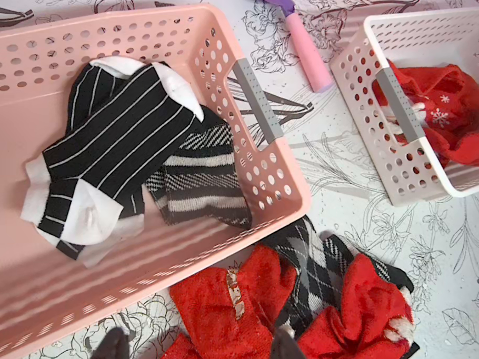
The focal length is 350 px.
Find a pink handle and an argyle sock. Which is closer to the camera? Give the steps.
Pink handle: pixel (318, 73), depth ≈ 44.4 cm
Argyle sock: pixel (195, 188), depth ≈ 34.0 cm
Comparison: 34.0 < 44.4
Closer to the camera: argyle sock
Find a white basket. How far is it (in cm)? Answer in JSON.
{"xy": [476, 39], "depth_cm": 55.1}
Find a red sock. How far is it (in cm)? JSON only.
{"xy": [356, 341], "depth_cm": 30.7}
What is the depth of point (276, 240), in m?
0.328
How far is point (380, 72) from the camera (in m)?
0.392
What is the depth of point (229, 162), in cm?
36.7
